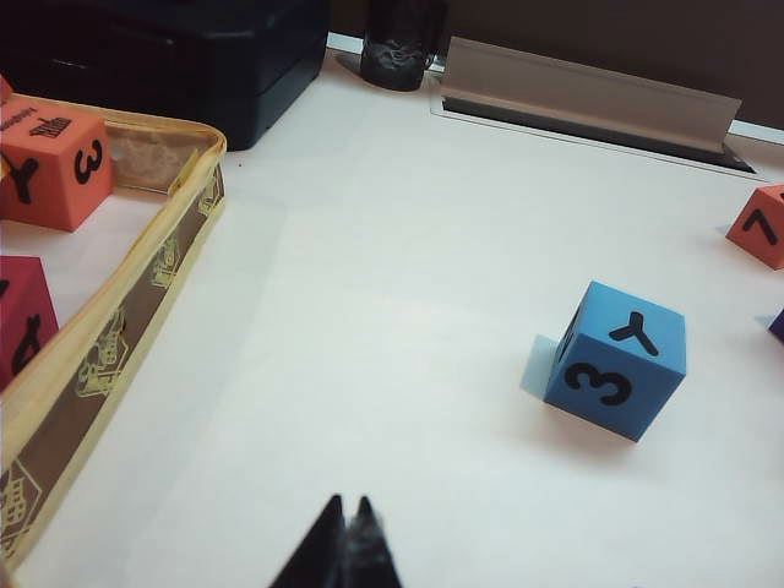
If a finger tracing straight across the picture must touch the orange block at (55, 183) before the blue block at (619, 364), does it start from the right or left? left
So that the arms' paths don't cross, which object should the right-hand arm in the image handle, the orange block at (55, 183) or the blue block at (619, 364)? the blue block
